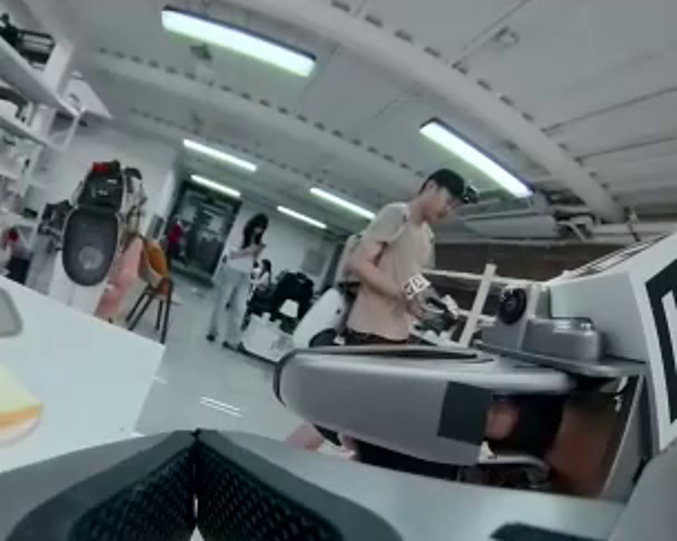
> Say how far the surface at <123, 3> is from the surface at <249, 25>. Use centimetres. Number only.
126.8
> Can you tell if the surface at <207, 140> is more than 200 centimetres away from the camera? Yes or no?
Yes
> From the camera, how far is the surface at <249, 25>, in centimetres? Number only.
235.6
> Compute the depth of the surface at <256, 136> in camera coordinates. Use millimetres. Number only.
4474
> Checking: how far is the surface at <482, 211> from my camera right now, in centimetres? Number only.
444.5
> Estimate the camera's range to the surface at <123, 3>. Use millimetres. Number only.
2131
